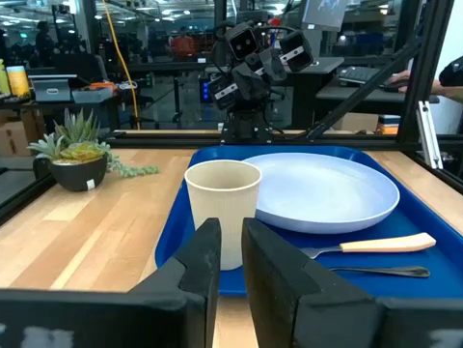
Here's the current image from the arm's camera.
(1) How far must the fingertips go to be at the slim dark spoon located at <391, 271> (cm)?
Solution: Around 31.5cm
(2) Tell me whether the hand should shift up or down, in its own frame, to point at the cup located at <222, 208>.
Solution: Down
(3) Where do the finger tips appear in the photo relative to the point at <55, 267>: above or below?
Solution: Above
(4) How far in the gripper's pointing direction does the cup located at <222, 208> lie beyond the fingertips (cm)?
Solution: Around 18.8cm
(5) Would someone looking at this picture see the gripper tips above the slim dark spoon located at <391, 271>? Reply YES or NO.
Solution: YES
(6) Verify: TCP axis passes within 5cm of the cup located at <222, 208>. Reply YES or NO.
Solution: NO
